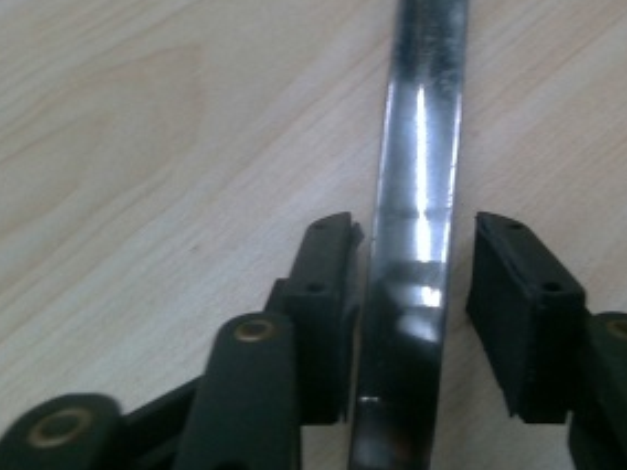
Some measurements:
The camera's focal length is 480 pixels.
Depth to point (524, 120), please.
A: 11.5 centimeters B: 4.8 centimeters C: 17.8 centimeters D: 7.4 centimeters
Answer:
A: 11.5 centimeters
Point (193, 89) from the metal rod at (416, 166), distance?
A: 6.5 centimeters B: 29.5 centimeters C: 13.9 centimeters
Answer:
A: 6.5 centimeters
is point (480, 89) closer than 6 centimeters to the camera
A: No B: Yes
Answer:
A: No
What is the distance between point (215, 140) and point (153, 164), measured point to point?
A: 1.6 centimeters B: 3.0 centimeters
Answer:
A: 1.6 centimeters
